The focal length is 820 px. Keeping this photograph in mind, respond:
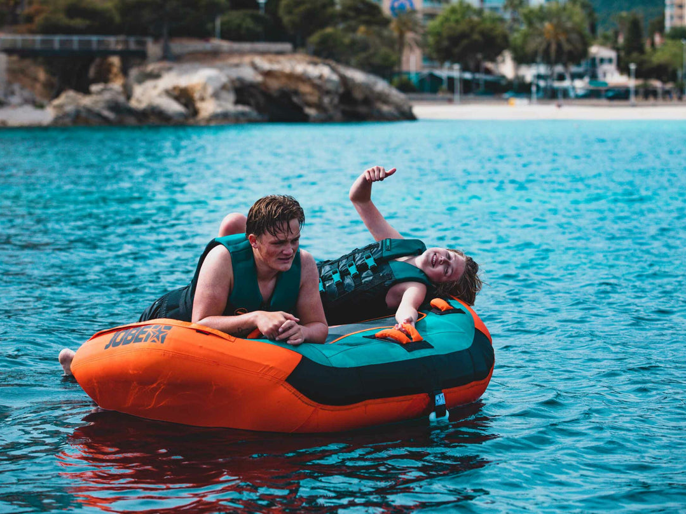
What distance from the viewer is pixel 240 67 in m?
63.2

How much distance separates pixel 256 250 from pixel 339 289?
1.58 metres

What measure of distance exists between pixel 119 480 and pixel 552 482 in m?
2.54

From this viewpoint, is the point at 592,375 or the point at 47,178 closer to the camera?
the point at 592,375

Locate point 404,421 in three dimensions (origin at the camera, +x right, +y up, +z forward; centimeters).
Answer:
(43, -115, 572)

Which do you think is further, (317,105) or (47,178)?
(317,105)

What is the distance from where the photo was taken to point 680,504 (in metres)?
4.57

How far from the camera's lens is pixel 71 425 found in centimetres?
553

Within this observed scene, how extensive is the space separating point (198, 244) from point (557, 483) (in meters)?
9.21

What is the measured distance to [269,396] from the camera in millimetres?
5220

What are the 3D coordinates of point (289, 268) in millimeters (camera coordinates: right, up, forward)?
(-339, -73, 5174)

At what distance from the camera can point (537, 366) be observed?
7.04 metres

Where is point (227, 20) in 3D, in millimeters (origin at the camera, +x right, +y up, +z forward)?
(-9988, 20582, 70763)

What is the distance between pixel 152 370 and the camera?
5142mm

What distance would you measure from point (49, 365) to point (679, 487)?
4.94 meters

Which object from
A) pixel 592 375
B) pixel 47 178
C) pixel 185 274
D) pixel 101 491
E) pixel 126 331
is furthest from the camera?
pixel 47 178

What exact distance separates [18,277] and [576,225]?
9.89 m

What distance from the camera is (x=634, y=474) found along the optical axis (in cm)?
497

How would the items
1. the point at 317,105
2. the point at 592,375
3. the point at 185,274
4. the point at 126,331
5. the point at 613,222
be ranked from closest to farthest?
the point at 126,331
the point at 592,375
the point at 185,274
the point at 613,222
the point at 317,105

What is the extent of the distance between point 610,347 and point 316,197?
44.4 feet

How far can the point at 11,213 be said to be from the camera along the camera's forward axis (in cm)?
1654

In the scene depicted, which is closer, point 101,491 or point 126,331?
point 101,491

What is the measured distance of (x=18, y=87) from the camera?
62.5 metres
